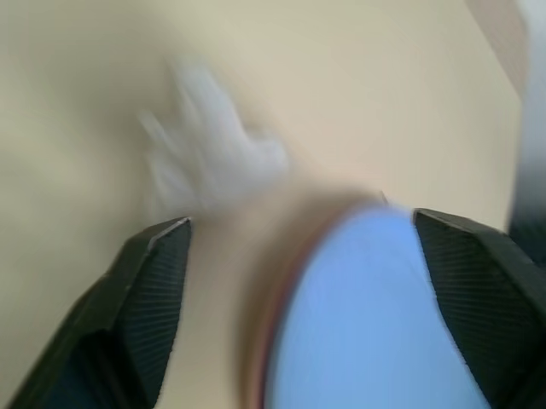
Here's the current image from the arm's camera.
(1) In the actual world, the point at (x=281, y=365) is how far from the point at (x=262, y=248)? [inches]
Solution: around 2.1 inches
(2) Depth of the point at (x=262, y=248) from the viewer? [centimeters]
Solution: around 16.2 centimeters
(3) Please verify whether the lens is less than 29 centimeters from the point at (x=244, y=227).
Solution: yes
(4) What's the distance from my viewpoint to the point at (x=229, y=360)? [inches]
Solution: around 5.4 inches
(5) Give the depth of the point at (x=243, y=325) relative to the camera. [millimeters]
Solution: around 145 millimeters
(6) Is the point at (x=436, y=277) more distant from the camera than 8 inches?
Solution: no
